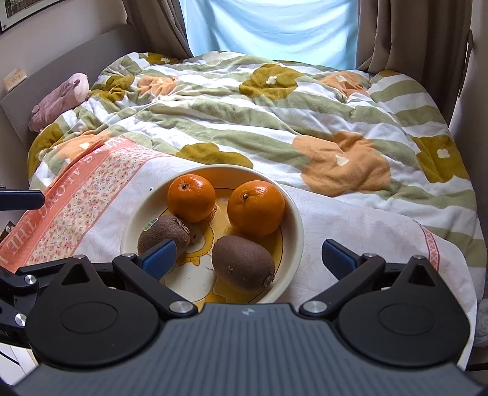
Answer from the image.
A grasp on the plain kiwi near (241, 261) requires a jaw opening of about 4 cm.
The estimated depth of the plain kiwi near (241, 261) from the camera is 19 cm.
